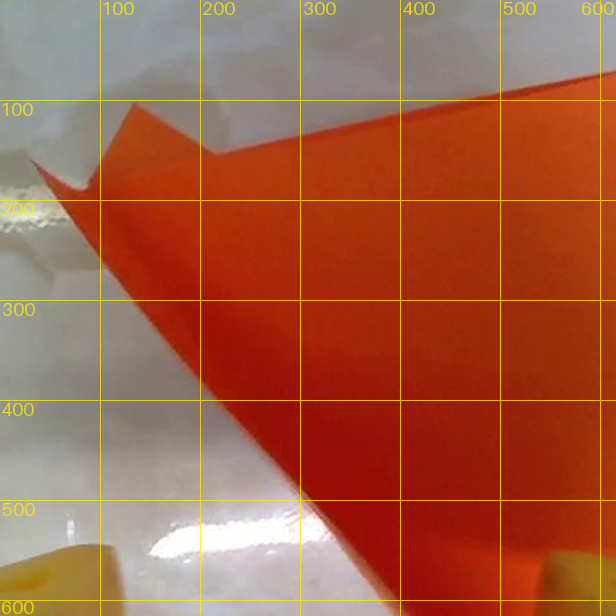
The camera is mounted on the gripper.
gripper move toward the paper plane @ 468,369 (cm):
right by 2.2, up by 1.5, forward by 3.0
